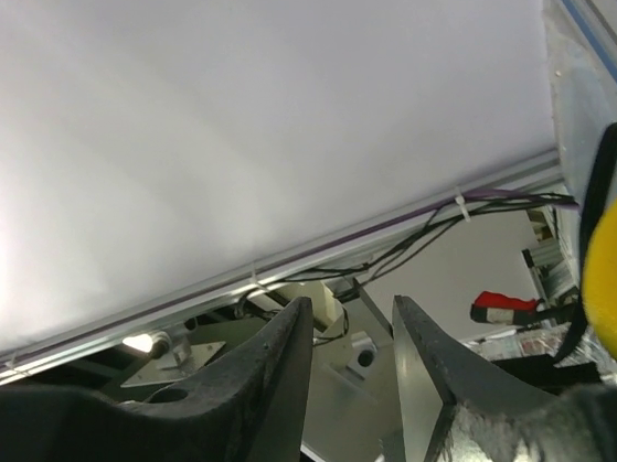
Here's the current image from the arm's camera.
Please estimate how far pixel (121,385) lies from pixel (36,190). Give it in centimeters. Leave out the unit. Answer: 34.0
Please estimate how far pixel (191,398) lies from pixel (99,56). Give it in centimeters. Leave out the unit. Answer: 35.3
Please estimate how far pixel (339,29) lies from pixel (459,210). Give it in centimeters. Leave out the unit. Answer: 24.4
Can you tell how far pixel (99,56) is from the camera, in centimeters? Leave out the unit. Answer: 36.1
